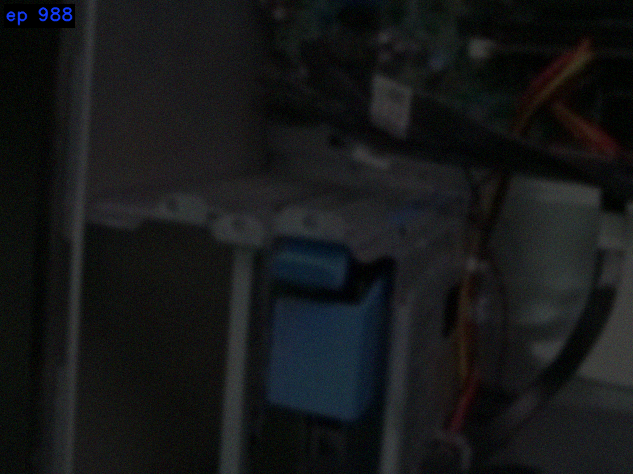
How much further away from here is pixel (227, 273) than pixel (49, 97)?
14.7cm
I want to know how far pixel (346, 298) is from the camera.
20.1cm
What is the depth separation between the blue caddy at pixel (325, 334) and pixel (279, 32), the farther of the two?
13.9cm
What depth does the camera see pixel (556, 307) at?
32.9cm
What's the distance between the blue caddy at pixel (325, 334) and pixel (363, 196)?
9.3cm
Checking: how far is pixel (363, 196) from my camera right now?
28.0cm
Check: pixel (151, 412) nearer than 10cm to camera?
no
